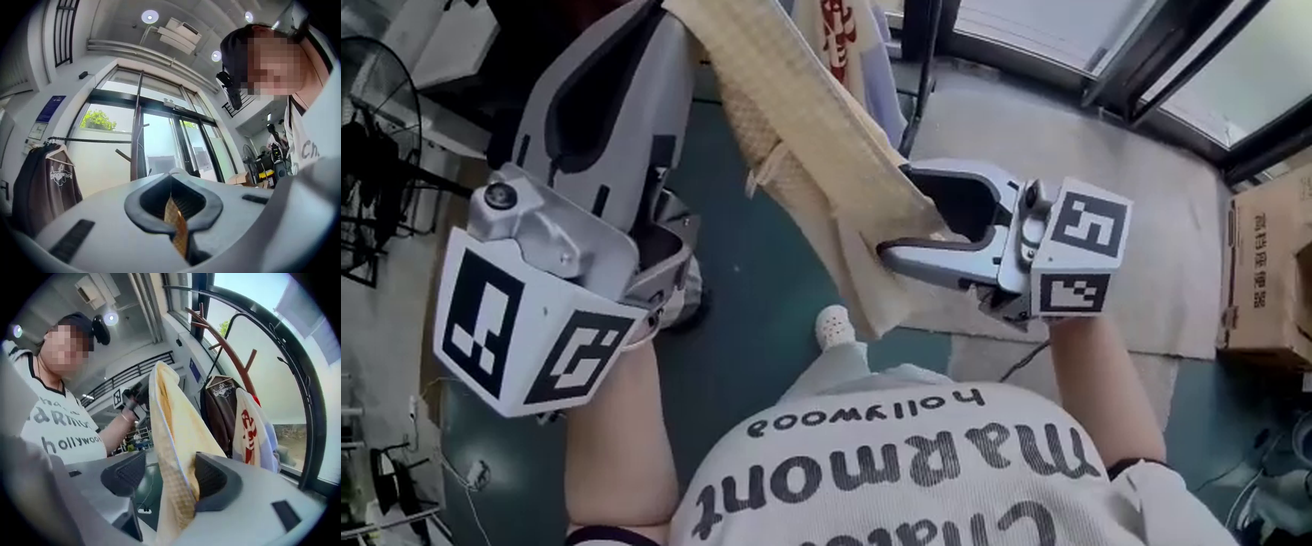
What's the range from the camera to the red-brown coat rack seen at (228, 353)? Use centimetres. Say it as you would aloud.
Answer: Twenty-five centimetres
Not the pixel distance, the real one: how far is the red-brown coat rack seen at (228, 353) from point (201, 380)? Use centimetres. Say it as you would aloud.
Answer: One hundred twenty-three centimetres
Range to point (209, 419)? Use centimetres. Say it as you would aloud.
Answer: Eighty-two centimetres
